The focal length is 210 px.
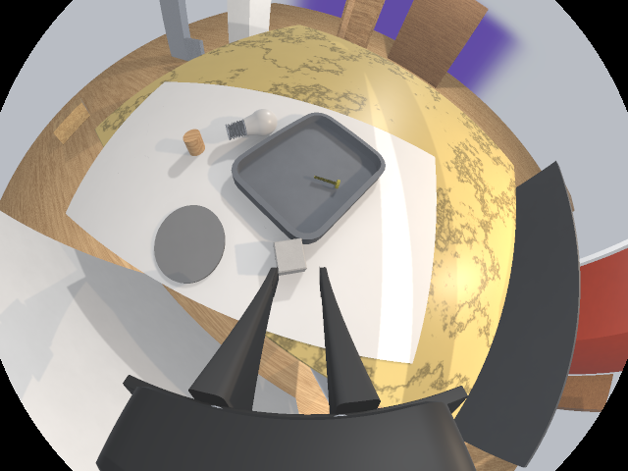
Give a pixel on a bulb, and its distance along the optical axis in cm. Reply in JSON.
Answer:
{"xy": [253, 125], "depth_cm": 25.0}

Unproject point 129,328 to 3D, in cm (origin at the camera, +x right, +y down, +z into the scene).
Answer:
(-49.9, 25.0, 36.9)

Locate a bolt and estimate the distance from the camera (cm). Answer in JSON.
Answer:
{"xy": [328, 181], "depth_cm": 26.3}

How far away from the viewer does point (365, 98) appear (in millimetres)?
363

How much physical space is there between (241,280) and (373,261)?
157mm

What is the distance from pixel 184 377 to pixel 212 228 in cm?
49.1

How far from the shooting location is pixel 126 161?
23.5 centimetres

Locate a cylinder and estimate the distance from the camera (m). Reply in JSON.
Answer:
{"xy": [193, 142], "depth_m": 0.232}

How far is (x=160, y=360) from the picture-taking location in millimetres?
379

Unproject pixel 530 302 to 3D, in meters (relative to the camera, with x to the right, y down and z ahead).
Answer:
(0.462, 0.144, 0.259)

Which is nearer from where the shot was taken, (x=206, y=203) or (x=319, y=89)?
(x=206, y=203)

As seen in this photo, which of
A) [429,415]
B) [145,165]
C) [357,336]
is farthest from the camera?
[145,165]

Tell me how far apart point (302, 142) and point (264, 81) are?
0.649 feet

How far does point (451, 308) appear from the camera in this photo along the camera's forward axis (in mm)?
250

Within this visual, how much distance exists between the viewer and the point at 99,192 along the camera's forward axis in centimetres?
21.0

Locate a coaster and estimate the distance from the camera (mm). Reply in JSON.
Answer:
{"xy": [189, 244], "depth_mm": 215}

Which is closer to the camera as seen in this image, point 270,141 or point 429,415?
point 429,415

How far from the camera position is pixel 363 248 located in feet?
0.83

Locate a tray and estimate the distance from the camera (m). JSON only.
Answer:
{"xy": [295, 170], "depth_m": 0.269}

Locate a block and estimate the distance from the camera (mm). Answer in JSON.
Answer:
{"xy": [289, 256], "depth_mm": 210}

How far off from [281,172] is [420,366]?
32.2 cm

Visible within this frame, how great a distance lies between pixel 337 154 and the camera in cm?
29.0

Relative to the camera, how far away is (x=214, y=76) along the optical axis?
1.075 ft
